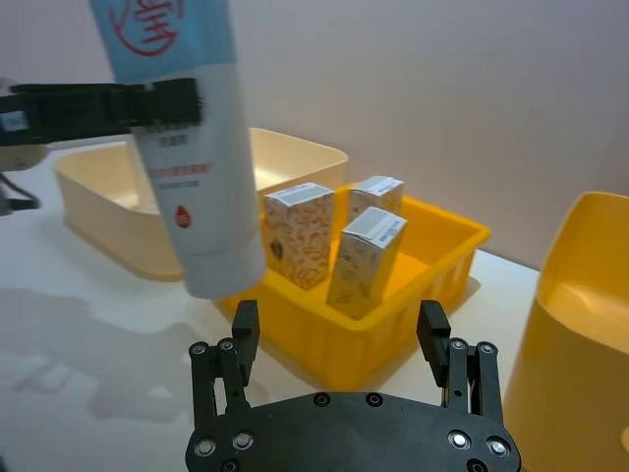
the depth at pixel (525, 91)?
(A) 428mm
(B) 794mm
(A) 428mm
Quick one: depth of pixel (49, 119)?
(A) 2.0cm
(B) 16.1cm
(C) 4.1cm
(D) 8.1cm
(B) 16.1cm
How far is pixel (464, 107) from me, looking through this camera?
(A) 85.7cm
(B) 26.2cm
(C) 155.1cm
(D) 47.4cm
(D) 47.4cm
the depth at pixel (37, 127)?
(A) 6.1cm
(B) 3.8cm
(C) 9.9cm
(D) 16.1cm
(D) 16.1cm
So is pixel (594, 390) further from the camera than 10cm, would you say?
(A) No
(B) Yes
(B) Yes
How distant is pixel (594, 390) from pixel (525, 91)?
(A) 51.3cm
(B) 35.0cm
(B) 35.0cm
